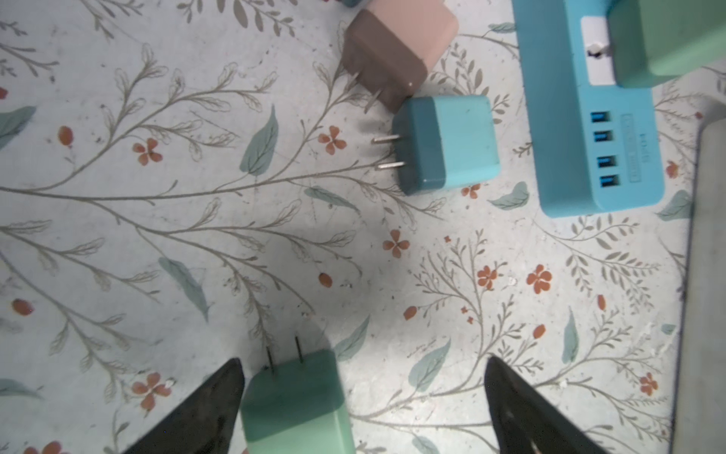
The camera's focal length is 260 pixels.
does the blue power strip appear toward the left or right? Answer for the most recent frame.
Right.
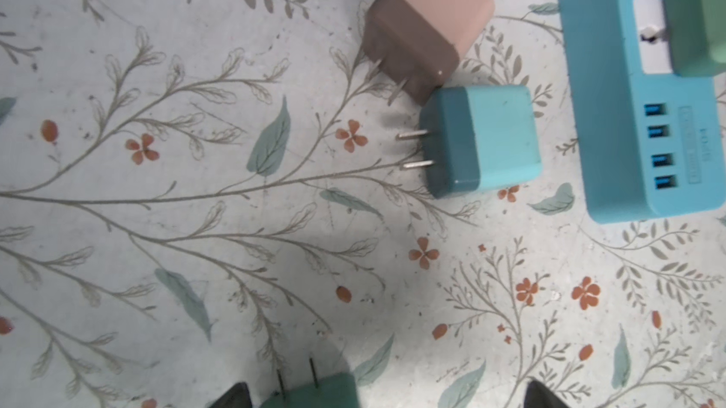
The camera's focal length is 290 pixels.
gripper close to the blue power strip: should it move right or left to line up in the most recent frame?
Right.
